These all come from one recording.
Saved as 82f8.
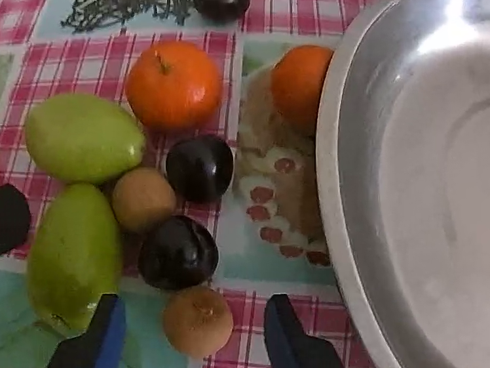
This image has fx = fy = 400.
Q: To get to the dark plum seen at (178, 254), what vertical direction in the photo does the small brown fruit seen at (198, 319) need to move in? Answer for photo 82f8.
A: up
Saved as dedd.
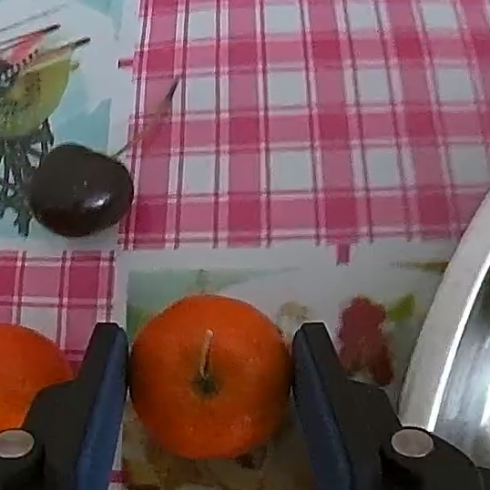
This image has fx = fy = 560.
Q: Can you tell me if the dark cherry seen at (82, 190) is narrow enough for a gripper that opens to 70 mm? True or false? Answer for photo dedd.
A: true
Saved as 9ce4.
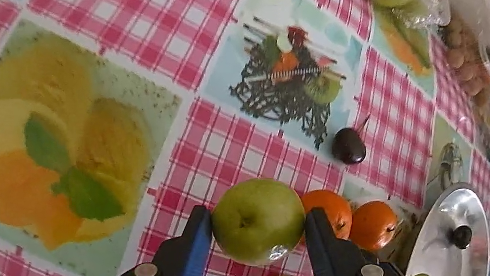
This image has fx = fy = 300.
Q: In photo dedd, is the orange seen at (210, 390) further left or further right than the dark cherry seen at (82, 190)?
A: right
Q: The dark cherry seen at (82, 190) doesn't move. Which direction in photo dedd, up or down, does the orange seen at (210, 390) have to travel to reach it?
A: up
